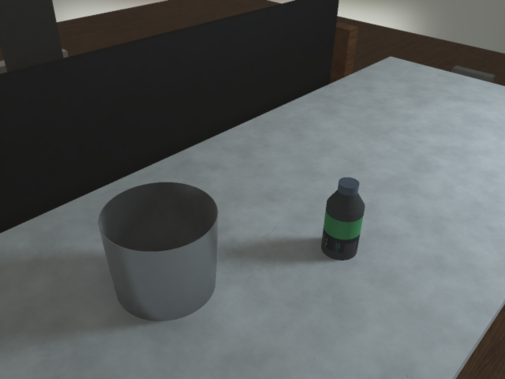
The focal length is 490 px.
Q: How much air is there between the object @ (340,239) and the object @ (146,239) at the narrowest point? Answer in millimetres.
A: ~171 mm.
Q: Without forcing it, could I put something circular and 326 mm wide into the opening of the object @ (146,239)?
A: No.
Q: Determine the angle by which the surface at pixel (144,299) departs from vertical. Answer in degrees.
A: ~3°.
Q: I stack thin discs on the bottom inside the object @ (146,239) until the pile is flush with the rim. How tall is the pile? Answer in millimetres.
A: ~121 mm.
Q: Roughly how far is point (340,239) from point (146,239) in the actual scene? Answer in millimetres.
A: ~293 mm.
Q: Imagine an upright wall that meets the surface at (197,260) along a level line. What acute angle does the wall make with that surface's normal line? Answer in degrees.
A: ~88°.
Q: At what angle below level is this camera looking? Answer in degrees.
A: ~33°.
